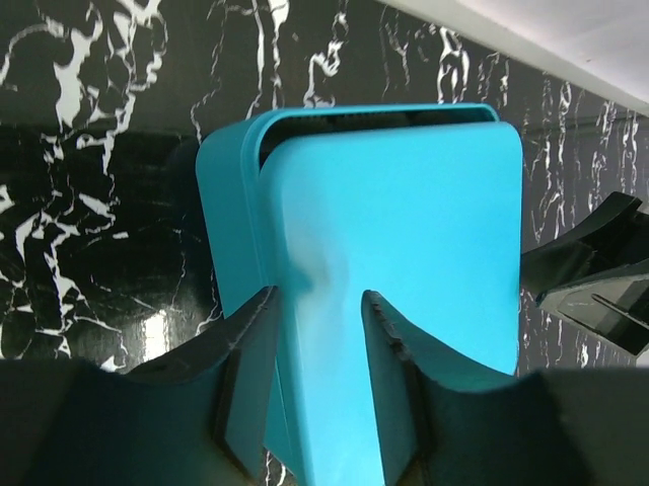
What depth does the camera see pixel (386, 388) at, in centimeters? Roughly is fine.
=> It's about 10 centimeters away.
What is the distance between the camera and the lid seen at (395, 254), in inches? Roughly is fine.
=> 7 inches, roughly.
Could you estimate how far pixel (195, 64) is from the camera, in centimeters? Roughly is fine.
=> Depth: 19 centimeters.
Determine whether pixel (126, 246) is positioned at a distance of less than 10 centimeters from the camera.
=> no
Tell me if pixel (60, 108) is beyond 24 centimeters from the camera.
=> no
